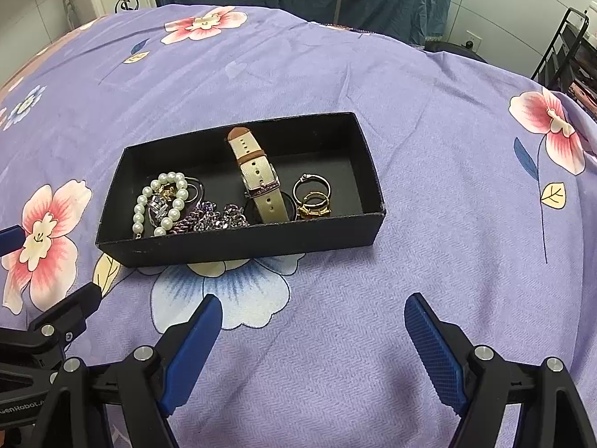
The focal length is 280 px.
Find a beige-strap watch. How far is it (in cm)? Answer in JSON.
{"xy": [261, 181], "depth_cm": 15.4}
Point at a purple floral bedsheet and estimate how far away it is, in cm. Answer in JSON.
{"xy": [313, 409], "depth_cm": 13.3}
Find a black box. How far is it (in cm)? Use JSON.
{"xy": [326, 144], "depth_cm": 22.5}
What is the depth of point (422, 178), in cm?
21.5
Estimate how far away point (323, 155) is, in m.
0.230
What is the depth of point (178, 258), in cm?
17.6
